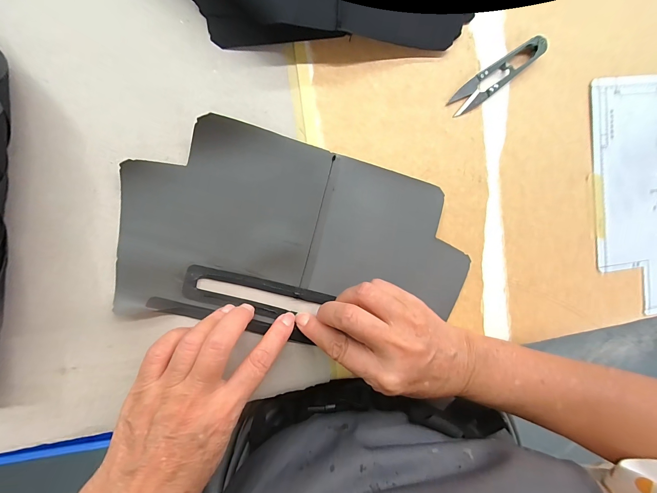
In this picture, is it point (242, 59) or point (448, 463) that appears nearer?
point (448, 463)

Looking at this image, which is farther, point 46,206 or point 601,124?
point 601,124

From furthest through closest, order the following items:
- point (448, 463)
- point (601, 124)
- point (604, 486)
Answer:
point (601, 124) > point (604, 486) > point (448, 463)

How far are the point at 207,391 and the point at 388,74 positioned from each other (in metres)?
0.288

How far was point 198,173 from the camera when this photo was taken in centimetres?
24.5

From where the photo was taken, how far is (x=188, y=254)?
0.247 metres

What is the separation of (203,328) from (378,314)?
127mm

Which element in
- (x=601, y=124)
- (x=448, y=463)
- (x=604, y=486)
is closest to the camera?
(x=448, y=463)

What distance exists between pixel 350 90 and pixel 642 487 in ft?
1.132

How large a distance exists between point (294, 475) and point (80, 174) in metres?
0.280

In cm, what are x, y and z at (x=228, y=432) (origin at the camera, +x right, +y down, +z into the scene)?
(-6.9, 12.8, 20.8)

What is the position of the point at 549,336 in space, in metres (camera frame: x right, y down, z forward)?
(0.223, 0.090, 0.304)

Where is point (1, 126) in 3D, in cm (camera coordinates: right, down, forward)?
(-21.6, -7.9, 19.9)

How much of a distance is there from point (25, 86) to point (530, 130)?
0.423 metres

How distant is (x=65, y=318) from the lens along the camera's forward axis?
0.777ft

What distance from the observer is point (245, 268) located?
256mm

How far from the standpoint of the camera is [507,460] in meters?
0.188

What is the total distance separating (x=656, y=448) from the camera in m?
0.212

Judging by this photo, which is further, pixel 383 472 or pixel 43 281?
pixel 43 281

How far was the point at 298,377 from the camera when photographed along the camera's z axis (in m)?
0.270

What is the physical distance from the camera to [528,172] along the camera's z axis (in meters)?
0.292

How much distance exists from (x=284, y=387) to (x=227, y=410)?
0.070 metres

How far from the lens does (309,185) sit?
0.846 ft
